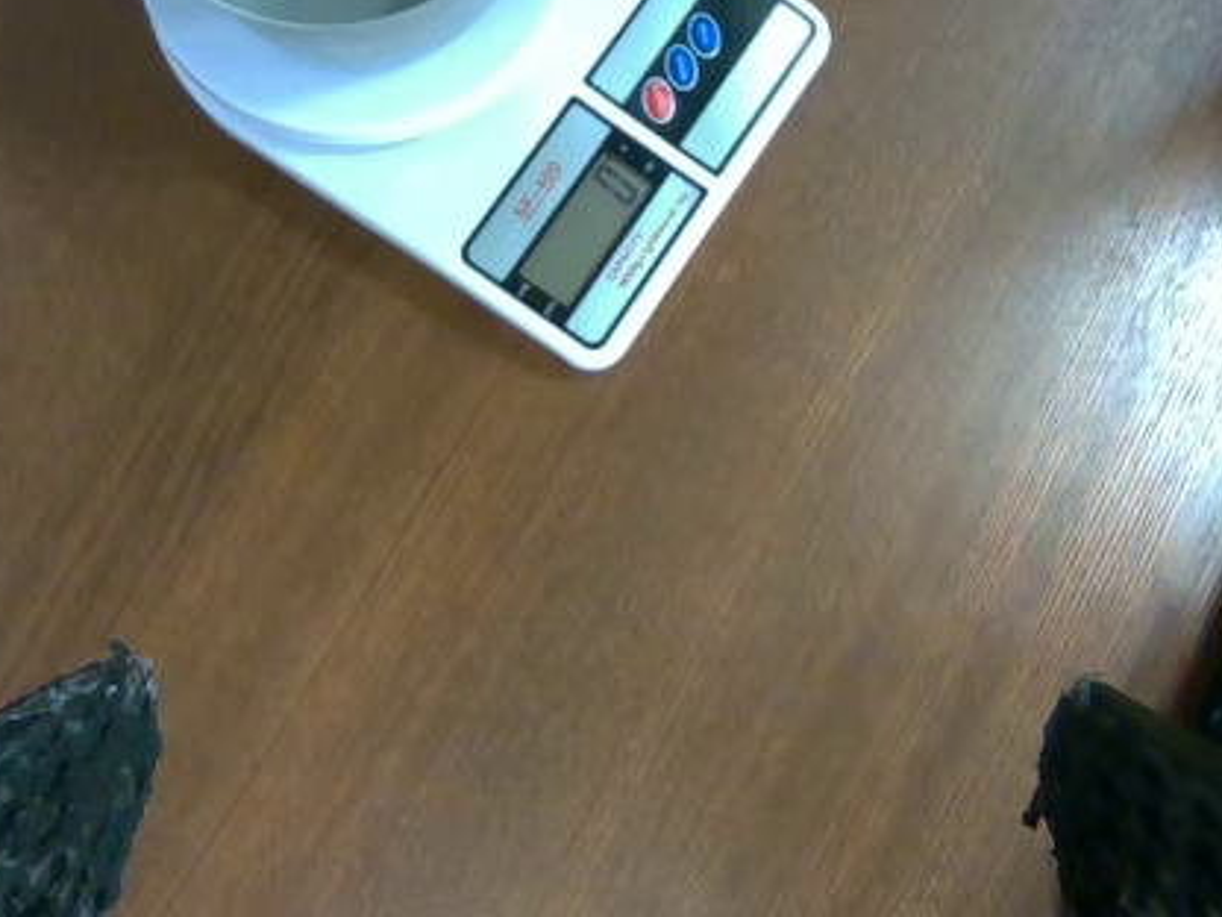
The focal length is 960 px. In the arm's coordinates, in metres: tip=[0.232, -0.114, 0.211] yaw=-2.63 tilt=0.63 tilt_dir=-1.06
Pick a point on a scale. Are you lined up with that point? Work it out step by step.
Scale: at (533, 142)
Spot straight below the gripper: (609, 611)
Gap right in the image ≈ -0.027 m
Gap up in the image ≈ 0.152 m
Image right, in the arm's axes = (cos(yaw), sin(yaw)) = (cos(-2.63), sin(-2.63)) = (-0.872, -0.490)
Image up, in the arm's axes = (-sin(yaw), cos(yaw)) = (0.490, -0.872)
Move = gap right · image right + gap up · image up = -0.027 · (-0.872, -0.490) + 0.152 · (0.490, -0.872) = (0.098, -0.119) m
Goal = tip + move = (0.232, -0.114) + (0.098, -0.119) = (0.330, -0.233) m
Length of the move = √(0.098² + (-0.119)²) = 0.154 m
Lined up (within 0.02 m)? 0.154 ≥ 0.02, so no
